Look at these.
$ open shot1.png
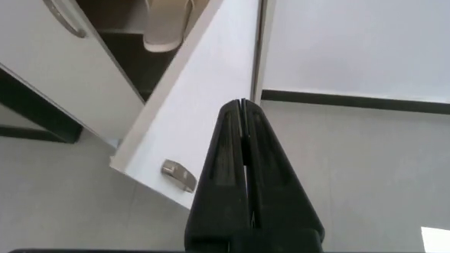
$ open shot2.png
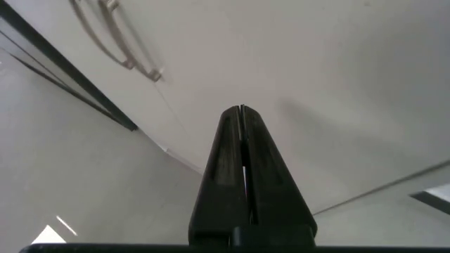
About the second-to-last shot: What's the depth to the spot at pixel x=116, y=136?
approx. 93 cm
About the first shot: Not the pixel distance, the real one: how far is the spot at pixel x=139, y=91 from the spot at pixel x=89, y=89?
approx. 15 cm
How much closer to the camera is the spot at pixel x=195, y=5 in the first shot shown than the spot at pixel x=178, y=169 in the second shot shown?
42 cm
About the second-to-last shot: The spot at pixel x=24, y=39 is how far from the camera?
approx. 46 cm
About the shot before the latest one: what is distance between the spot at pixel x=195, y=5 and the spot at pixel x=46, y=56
approx. 32 cm
